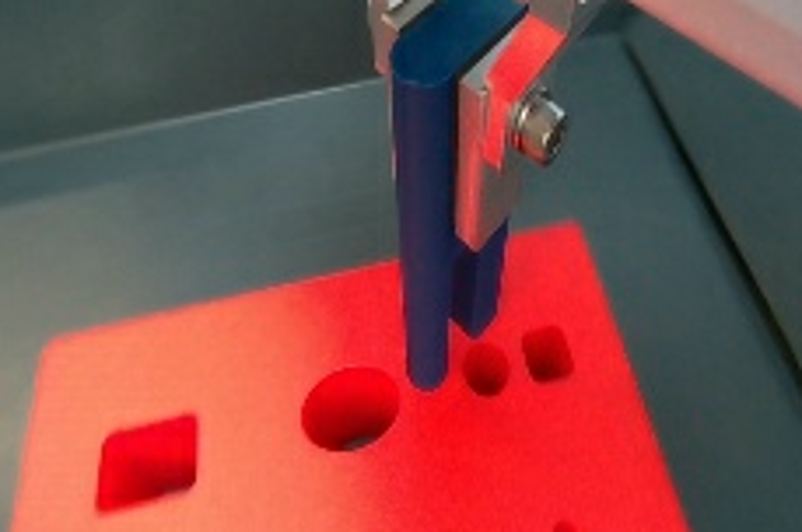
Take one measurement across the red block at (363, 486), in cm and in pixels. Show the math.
True size ≈ 23.1 cm
Edges: (22, 486), (670, 486)
Apparent size = 670 - 22 = 648 px
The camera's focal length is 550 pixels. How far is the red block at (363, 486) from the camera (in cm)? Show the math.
Distance = focal length * true size / apparent size = 550 * 23.1 / 648 = 19.6 cm
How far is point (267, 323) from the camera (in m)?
0.223
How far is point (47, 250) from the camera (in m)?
0.303
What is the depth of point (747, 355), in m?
0.272
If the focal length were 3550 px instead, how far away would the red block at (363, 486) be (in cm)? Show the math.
Distance = focal length * true size / apparent size = 3550 * 23.1 / 648 = 126.6 cm
